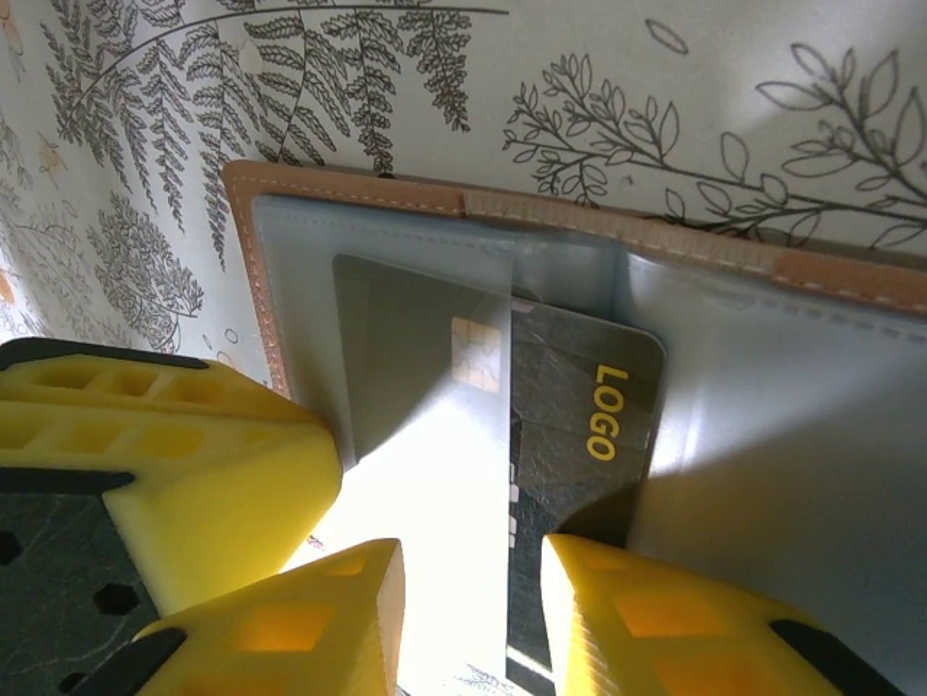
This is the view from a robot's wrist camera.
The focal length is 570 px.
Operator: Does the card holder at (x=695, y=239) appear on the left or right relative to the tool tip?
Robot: Right.
